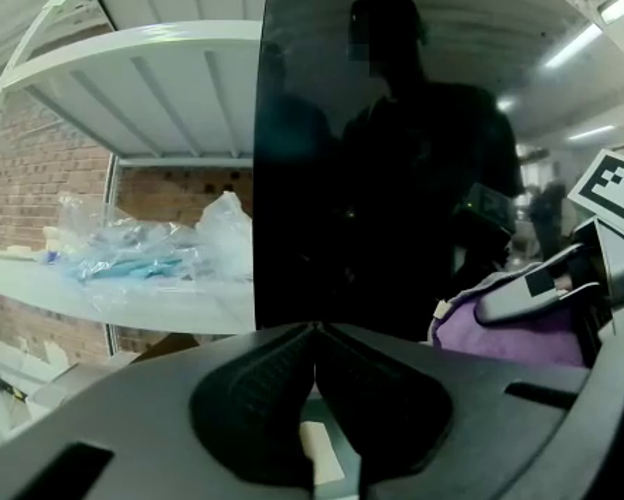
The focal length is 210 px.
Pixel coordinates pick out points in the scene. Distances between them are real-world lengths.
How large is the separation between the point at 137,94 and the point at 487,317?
78.5 cm

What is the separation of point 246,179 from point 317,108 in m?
0.827

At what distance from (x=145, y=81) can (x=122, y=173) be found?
2.302 feet

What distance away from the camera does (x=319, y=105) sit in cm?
18.8

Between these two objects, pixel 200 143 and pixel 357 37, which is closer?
pixel 357 37

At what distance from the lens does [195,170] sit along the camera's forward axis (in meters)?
0.879

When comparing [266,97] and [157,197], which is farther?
[157,197]

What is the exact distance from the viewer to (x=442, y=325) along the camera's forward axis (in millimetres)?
184

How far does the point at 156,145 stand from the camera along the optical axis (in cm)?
66.6

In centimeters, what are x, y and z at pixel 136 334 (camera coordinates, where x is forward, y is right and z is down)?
(85.5, -84.3, 44.0)

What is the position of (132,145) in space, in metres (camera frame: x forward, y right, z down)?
(0.638, -0.725, -0.393)

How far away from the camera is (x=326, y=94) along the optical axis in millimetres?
187

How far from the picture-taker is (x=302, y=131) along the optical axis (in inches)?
7.56

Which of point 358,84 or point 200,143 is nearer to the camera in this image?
point 358,84

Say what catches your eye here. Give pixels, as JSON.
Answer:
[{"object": "white shelf", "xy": [104, 288]}]

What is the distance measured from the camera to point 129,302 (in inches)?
8.66

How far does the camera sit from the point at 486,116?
0.602 feet

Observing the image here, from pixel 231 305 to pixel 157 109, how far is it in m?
0.606
